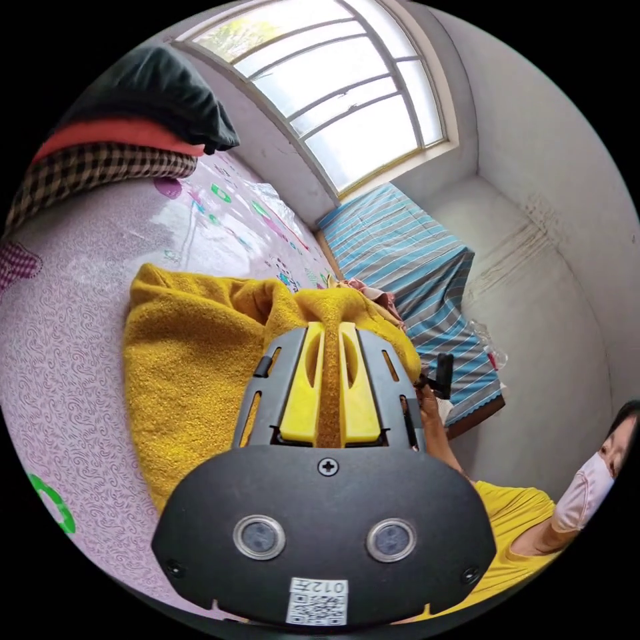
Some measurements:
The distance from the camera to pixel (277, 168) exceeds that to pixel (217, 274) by 0.98 metres.
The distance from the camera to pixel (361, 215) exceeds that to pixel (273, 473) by 1.56 metres.
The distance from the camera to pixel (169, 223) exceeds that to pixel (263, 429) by 0.16 metres.
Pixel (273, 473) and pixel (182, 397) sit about 0.12 metres from each other.
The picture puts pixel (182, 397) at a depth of 0.11 metres.
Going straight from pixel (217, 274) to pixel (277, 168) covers 1.62 metres.
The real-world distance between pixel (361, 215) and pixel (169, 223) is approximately 1.76 metres.
